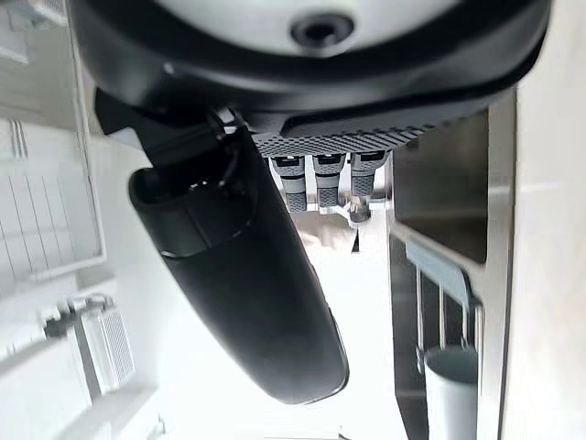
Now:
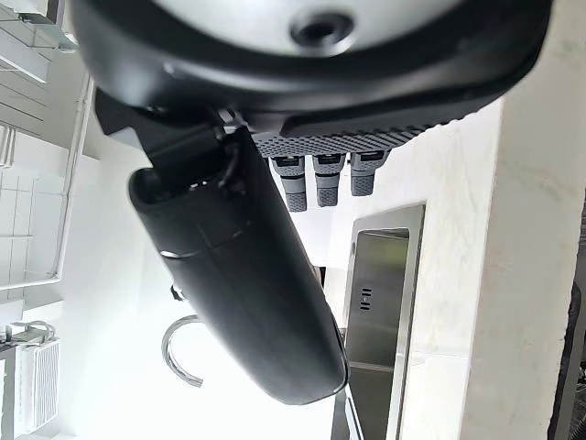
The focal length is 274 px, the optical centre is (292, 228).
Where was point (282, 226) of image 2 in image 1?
on the gripper
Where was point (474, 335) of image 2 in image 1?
out of view
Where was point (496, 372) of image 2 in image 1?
out of view
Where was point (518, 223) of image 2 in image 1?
out of view
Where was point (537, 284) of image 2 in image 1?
out of view
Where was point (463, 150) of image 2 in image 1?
out of view
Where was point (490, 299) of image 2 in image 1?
out of view
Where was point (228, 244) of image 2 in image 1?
on the gripper
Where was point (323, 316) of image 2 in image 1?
on the gripper
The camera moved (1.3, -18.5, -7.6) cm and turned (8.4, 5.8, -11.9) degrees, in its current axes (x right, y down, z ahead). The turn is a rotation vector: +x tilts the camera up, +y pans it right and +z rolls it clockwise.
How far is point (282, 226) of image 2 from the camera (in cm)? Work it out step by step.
In image 1: it moves with the camera, so can't triangulate
Estimated depth ≈ 6.4 cm
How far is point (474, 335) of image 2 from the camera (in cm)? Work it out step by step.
In image 1: out of view, so can't triangulate
Estimated depth ≈ 16.9 cm
